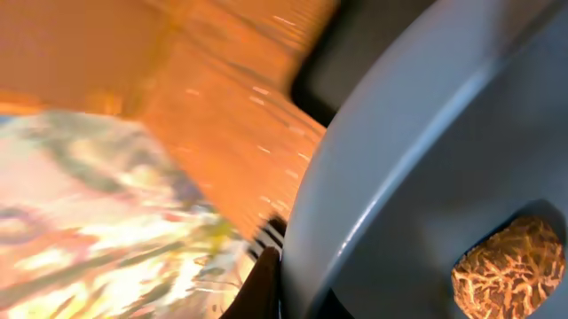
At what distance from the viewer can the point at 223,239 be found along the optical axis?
1.246 metres

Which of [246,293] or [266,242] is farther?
[266,242]

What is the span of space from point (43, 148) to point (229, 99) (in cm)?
34.5

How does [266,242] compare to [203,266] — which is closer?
[266,242]

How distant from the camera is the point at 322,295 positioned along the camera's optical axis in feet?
0.198

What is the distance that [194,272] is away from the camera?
4.058ft

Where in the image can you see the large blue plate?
(426, 159)

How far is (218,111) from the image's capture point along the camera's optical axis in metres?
0.450

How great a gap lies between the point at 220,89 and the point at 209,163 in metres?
0.117

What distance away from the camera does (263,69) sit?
1.335ft

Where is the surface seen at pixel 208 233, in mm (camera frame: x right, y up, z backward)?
(-303, -287, -1117)

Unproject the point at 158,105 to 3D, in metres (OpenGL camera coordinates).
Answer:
(-0.234, 0.099, -0.528)

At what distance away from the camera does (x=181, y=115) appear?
494mm

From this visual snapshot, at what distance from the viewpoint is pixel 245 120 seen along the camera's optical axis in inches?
16.62

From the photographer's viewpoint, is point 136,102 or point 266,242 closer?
point 266,242

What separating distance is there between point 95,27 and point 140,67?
9.7 cm

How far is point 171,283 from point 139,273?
0.234 m

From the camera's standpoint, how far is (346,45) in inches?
13.51
